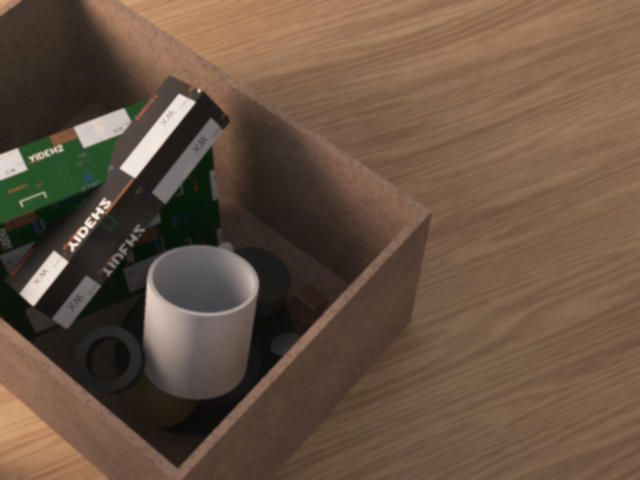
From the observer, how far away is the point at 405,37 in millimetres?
1067

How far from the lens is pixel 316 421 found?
83.2cm

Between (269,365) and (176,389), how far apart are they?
4.66 inches

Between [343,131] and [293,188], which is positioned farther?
[343,131]

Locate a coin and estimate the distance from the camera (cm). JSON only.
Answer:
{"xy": [284, 343], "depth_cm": 85.2}

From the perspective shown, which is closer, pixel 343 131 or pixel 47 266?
pixel 47 266

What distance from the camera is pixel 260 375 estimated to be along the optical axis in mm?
859

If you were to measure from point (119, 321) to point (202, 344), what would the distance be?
0.585ft

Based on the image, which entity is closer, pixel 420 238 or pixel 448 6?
pixel 420 238

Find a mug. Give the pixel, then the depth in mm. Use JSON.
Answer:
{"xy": [197, 339], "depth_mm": 729}

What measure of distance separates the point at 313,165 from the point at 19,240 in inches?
8.82

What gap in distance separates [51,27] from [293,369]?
15.51 inches

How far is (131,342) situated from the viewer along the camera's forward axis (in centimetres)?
75.3

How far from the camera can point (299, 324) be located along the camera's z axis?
0.890 m

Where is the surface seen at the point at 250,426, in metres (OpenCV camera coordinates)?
(-0.046, 0.123, 0.697)

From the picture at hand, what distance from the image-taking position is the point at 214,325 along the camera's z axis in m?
0.724

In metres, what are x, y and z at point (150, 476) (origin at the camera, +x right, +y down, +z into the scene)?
(-0.110, 0.154, 0.690)

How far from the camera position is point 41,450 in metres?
0.830

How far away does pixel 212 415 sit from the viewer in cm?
83.5
